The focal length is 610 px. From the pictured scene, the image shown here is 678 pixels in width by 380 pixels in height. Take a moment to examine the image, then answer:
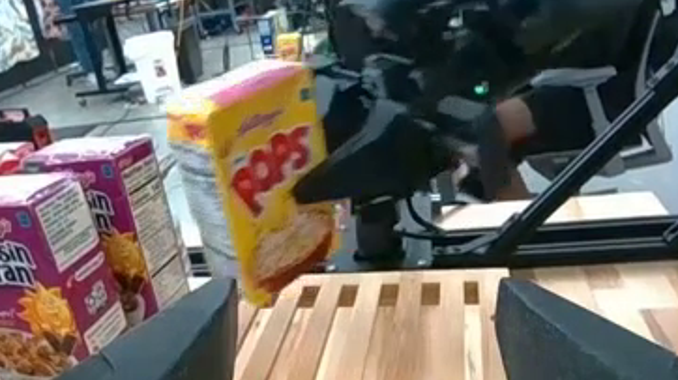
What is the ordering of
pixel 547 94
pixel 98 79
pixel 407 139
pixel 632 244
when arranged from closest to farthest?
pixel 407 139 < pixel 632 244 < pixel 547 94 < pixel 98 79

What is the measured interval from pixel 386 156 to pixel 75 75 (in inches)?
217.74

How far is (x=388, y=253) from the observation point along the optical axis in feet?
2.31

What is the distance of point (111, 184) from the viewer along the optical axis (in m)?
0.36

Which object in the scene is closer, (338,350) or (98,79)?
(338,350)

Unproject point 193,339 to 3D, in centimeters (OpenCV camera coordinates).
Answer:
(-1.9, 1.9, 7.8)

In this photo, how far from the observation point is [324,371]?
0.34 metres

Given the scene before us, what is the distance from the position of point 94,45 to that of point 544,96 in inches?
165.30

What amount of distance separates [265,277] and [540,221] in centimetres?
45.3

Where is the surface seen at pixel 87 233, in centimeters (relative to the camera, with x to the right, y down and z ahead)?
(-14.2, 2.4, 33.6)

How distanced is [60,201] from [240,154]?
0.10 m

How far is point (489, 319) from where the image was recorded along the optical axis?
365 millimetres

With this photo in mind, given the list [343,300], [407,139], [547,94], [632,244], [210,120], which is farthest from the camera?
[547,94]

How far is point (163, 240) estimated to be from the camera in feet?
1.32

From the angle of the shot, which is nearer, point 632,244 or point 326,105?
point 326,105

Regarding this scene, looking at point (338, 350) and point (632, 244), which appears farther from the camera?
point (632, 244)

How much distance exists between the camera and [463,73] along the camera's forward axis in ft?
1.24

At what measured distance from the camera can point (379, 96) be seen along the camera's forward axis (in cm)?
38.3

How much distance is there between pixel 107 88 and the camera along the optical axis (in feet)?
16.92

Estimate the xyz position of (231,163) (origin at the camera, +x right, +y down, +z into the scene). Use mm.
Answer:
(-56, -13, 312)

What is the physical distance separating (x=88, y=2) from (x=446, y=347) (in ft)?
17.27

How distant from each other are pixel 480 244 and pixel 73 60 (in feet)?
17.50

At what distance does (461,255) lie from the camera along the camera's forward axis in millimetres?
729
